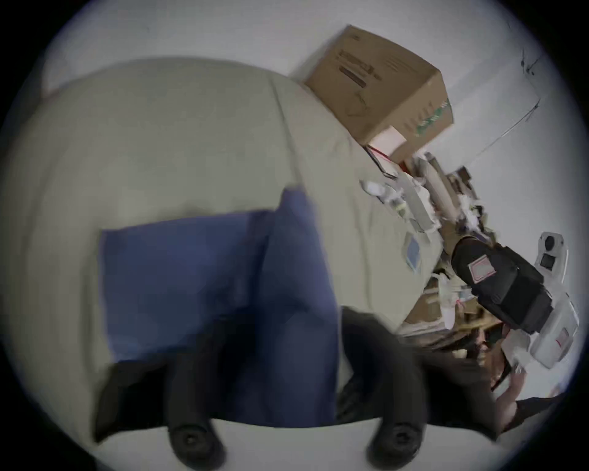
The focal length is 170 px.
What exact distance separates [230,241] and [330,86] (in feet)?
3.092

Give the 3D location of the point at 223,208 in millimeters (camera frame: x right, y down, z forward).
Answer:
(-91, -35, 209)

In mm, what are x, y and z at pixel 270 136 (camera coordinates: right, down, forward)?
(-51, -209, 327)

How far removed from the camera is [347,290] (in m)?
0.263

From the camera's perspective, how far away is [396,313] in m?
0.315

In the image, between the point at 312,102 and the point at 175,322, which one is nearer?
the point at 175,322

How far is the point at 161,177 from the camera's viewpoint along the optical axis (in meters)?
0.177

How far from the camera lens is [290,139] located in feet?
1.181

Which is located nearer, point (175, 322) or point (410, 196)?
point (175, 322)

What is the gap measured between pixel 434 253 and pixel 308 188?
27.46 inches

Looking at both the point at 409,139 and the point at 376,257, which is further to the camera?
the point at 409,139

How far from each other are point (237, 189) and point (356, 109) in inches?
27.69

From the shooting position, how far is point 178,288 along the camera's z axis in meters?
0.134

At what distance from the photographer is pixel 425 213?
1.932 ft

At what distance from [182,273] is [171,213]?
7.7 centimetres

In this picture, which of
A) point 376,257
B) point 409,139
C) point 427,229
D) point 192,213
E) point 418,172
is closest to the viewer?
point 192,213

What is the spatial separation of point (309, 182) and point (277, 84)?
1.896 feet

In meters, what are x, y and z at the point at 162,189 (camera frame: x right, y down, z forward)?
(-0.166, -0.059, 0.173)

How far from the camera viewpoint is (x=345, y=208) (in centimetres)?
35.0

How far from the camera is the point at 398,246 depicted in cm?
42.7

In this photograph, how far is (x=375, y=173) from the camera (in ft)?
1.851

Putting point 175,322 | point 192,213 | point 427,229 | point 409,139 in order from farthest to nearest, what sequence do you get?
1. point 409,139
2. point 427,229
3. point 192,213
4. point 175,322

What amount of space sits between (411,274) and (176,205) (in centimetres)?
55.1
